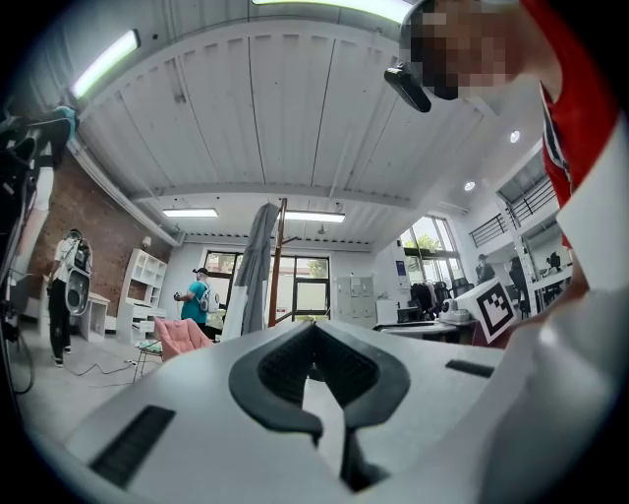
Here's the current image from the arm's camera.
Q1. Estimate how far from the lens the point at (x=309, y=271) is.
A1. 13.4 ft

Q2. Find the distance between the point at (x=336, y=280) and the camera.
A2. 11.2 ft

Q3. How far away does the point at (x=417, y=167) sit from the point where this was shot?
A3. 6.1 ft

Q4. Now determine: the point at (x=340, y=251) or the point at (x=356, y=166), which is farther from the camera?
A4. the point at (x=340, y=251)

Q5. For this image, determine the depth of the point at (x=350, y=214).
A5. 10.0 ft

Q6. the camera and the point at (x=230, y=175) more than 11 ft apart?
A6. no

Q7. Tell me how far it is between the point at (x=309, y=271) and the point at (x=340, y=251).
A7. 3.5 ft

